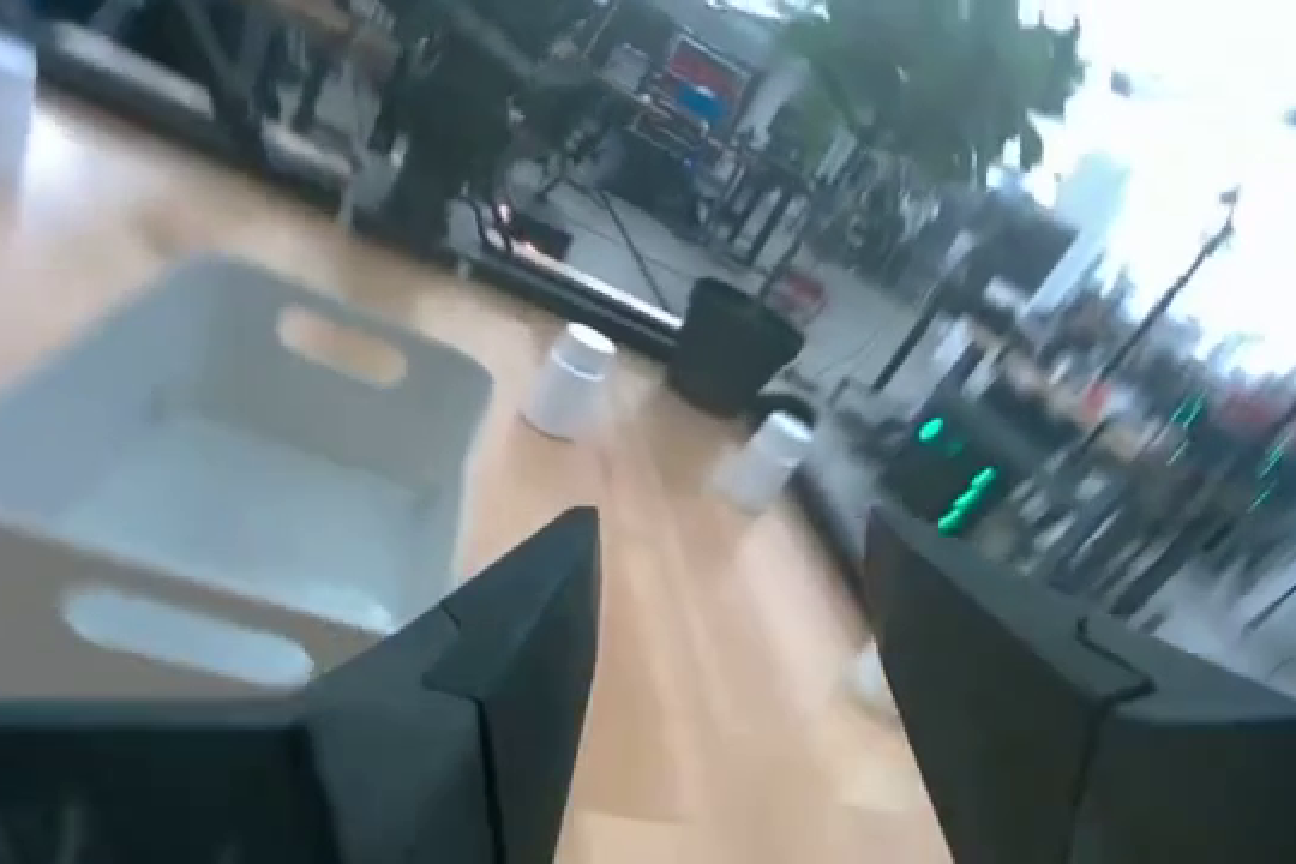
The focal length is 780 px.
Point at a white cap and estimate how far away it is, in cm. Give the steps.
Position in the image: (584, 349)
Edge pixels: (559, 337), (610, 362)
Span in the image = √((610 − 559)² + (362 − 337)²) = 57 px
Physical span ≈ 3.8 cm
Distance = focal length × physical span ÷ span in the image = 780 × 3.8 ÷ 57 = 52.0 cm
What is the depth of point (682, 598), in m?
0.449
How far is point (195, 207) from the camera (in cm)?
55.7
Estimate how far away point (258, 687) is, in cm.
20.8
